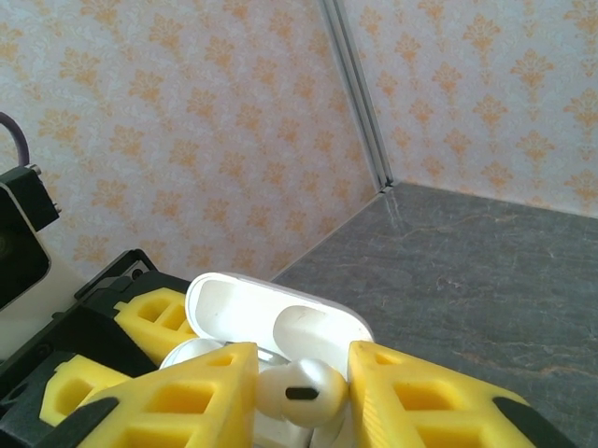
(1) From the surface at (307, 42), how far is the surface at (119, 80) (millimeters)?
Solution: roughly 373 mm
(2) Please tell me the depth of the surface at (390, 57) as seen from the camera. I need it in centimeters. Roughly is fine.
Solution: Approximately 72 cm.
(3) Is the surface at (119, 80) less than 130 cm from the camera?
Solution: yes
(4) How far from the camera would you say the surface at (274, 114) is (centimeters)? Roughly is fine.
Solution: The depth is 74 cm.
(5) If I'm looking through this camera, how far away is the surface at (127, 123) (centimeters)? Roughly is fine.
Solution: I'd estimate 59 cm.
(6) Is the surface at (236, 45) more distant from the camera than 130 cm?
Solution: no
